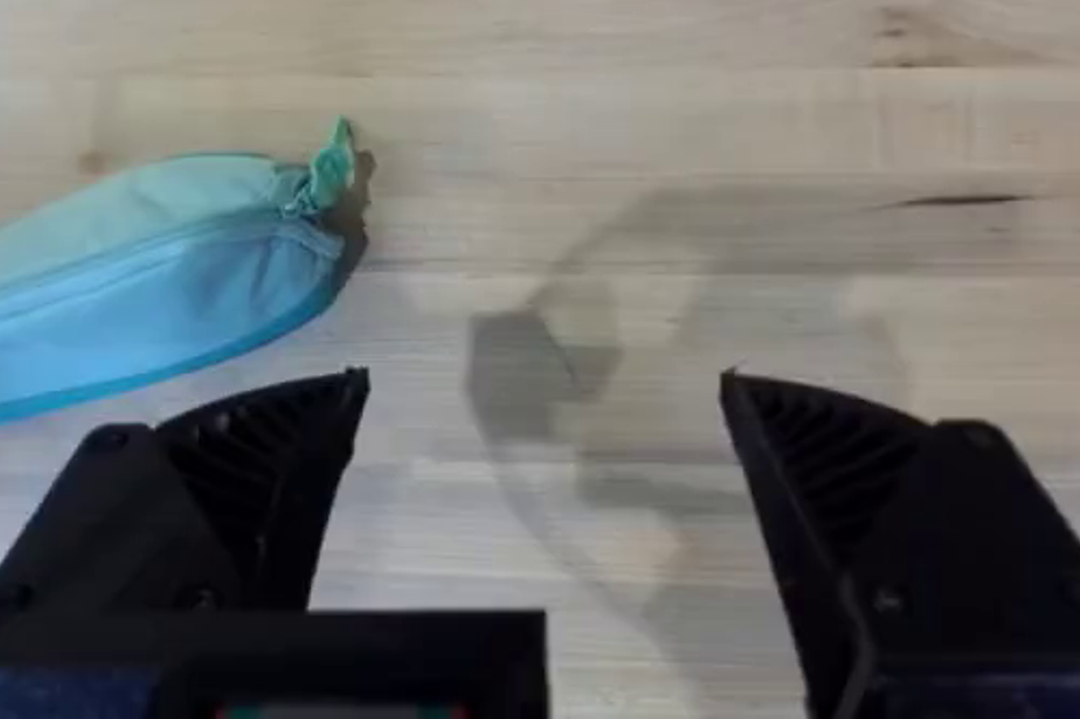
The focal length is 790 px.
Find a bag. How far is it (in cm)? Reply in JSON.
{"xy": [160, 273], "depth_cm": 30.6}
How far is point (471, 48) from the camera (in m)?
0.36
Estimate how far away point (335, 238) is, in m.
0.35
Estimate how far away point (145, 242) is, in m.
0.30
